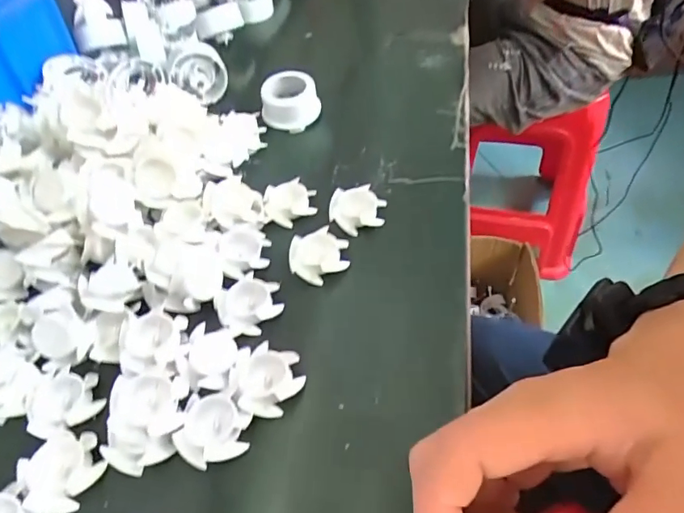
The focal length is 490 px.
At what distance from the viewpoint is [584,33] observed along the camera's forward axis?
0.827m

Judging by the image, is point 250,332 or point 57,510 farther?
point 250,332

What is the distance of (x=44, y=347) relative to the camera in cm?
29.5

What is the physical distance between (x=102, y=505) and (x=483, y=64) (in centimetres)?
87.5

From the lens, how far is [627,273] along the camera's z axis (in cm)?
134.4

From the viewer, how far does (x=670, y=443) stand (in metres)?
0.162

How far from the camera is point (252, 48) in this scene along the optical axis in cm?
60.3

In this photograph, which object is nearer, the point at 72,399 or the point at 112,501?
the point at 112,501

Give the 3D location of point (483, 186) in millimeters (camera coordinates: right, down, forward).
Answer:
(409, -202, 1407)

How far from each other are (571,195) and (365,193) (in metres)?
0.914

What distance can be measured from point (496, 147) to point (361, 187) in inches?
43.35

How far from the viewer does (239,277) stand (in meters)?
0.329

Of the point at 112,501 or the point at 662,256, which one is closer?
the point at 112,501

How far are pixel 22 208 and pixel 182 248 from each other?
4.21 inches

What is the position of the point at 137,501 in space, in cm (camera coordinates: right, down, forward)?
(-10.5, 12.6, 25.0)

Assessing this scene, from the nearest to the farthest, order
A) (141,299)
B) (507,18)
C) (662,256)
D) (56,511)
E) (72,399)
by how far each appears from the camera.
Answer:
(56,511) → (72,399) → (141,299) → (507,18) → (662,256)

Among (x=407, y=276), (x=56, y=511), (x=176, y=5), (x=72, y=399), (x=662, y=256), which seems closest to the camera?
(x=56, y=511)

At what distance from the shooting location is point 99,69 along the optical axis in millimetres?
475

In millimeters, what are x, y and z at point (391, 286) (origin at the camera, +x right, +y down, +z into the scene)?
(36, 22, 353)

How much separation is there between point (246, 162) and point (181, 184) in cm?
8.2

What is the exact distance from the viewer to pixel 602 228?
1.267m

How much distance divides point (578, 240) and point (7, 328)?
119.2cm

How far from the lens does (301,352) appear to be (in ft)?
0.971
